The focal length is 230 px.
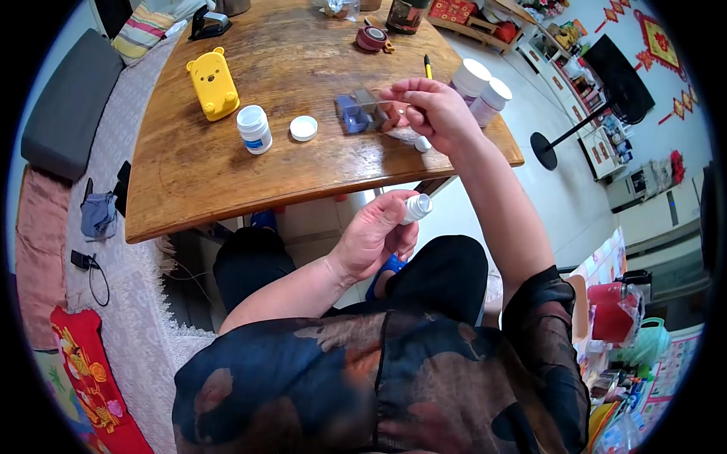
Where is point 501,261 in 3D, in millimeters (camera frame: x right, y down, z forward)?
(196, 58, 287)

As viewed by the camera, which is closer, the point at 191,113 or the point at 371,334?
the point at 371,334

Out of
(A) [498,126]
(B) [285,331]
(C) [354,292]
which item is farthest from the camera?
(C) [354,292]

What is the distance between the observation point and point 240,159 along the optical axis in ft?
0.968

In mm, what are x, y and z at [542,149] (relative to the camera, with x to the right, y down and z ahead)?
(1560, -626, 1526)

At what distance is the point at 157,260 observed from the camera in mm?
463

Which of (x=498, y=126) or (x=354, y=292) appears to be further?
(x=354, y=292)

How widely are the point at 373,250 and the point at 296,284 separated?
11.5cm

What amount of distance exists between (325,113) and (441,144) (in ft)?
0.605

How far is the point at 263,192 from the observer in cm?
28.9

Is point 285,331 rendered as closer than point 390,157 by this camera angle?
Yes

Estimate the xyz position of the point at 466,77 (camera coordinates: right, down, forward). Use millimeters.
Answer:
(151, -210, 272)

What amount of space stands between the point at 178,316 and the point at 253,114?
2.017 ft

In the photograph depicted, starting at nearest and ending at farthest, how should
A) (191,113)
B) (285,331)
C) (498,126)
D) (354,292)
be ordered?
(285,331)
(191,113)
(498,126)
(354,292)

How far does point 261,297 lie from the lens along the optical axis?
30.4 centimetres

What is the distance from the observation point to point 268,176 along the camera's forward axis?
0.965 feet

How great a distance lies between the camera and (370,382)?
206 mm

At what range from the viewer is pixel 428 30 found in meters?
0.499

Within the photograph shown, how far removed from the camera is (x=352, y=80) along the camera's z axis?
1.214 feet

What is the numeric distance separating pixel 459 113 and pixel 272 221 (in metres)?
0.756

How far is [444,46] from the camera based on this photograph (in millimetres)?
477

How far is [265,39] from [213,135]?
285 mm

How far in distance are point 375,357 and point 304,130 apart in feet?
1.014
